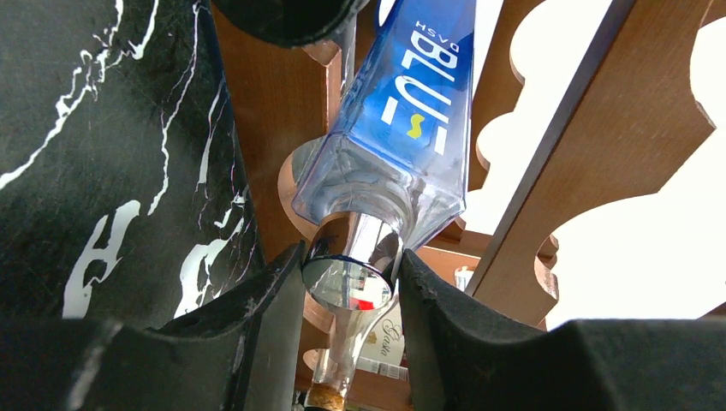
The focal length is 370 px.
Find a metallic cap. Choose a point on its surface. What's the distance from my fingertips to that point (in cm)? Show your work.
Where the fingertips would meet: at (350, 253), depth ≈ 14.9 cm
Metallic cap: at (351, 263), depth ≈ 12.4 cm
Ahead = object depth - fingertip depth = 12.4 - 14.9 = -2.5 cm
Right of the fingertips ≈ 0.1 cm
Down from the fingertips ≈ 0.0 cm
Total distance = √(ahead² + right² + down²) = √((-2.5)² + 0.1² + 0.0²) = 2.5 cm
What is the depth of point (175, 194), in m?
0.121
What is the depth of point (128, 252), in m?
0.106
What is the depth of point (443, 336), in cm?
6.9
